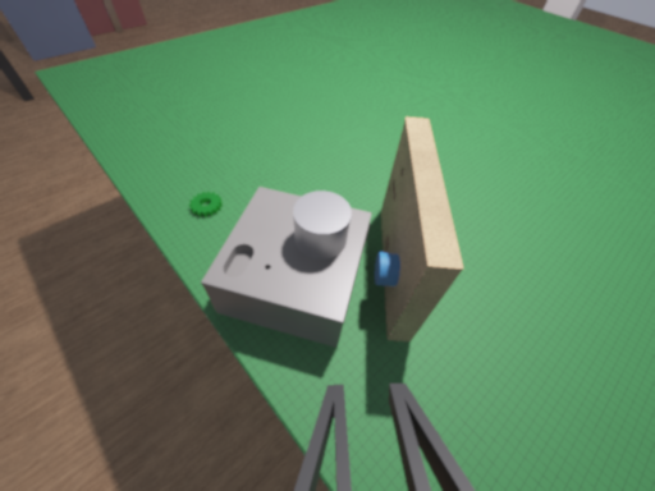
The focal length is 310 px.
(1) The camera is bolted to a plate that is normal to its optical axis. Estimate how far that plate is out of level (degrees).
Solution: Around 37 deg.
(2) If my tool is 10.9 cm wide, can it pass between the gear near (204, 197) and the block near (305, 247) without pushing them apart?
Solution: No.
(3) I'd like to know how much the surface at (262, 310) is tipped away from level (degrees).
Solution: Around 90 deg.
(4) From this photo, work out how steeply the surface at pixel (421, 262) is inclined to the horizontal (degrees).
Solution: Around 89 deg.
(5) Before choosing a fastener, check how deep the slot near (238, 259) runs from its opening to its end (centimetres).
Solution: Around 1.2 cm.
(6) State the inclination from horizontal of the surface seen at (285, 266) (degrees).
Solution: Around 0 deg.
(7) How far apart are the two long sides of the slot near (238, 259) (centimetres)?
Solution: Around 2.2 cm.
